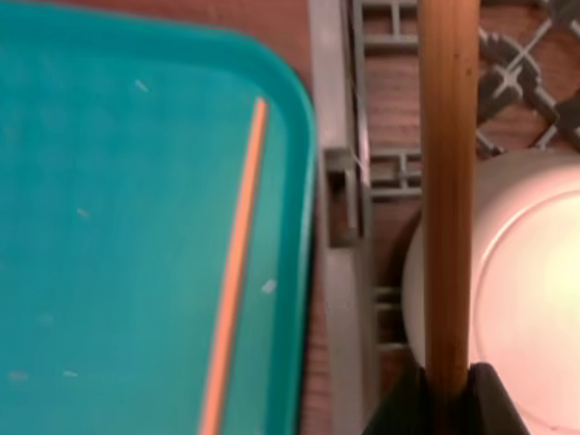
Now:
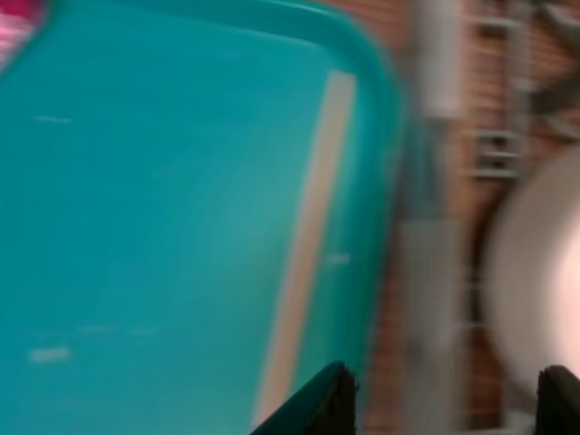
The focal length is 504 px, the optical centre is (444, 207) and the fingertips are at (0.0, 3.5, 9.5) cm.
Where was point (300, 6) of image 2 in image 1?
[209, 38]
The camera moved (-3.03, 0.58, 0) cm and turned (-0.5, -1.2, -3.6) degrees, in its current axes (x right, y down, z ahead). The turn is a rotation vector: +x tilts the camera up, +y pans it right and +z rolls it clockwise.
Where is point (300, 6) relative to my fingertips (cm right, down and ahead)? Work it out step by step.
Match in image 1: (209, 38)
Lens distortion: small
Without the rotation = (209, 38) rotated by (0.5, 1.2, 3.6) degrees = (232, 21)
Disparity in x = 232 − 300 = -68 px
Pixels from centre = 232 − 444 = -212 px
Depth = (focal length × move right − pixels from centre × move ahead) / disparity = (504 × (-3.03) − (-212) × 0) / (-68) = (-1527.12 − 0) / (-68) = -1527.12 / (-68) = 22.5 cm
Right of the camera = (x − centre x) × depth / focal length = (300 − 444) × 22.5 / 504 = -6.4 cm
Down from the camera = (y − centre y) × depth / focal length = (6 − 207) × 22.5 / 504 = -9.0 cm
Offset = (right, down, depth) − fingertips = (-6.4, -9.0, 22.5) − (0.0, 3.5, 9.5) = (-6.4, -12.5, 13.0) cm
If I closed now, would that point be between the fingertips? no
